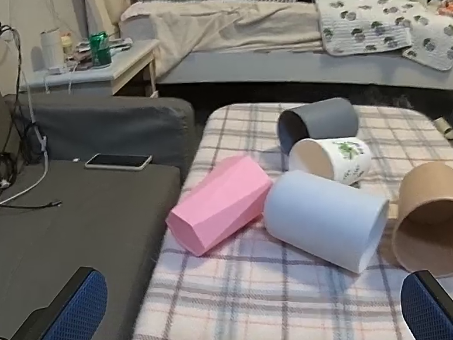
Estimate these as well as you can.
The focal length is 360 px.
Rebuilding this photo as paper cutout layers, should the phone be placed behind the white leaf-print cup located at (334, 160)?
yes
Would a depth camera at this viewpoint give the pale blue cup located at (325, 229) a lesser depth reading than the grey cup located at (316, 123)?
yes
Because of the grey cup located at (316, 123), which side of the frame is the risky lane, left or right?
right
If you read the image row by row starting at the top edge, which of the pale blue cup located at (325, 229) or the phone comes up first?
the phone
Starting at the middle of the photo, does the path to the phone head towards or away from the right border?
away from
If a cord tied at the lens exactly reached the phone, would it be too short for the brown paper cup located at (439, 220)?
no
